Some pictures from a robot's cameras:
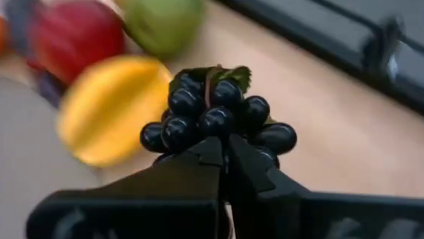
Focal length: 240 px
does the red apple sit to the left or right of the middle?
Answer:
left
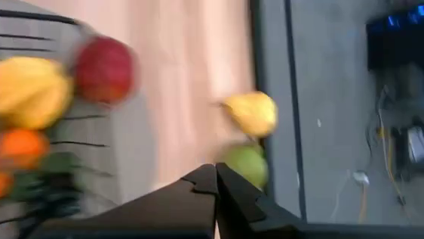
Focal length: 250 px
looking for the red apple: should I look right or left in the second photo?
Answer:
left
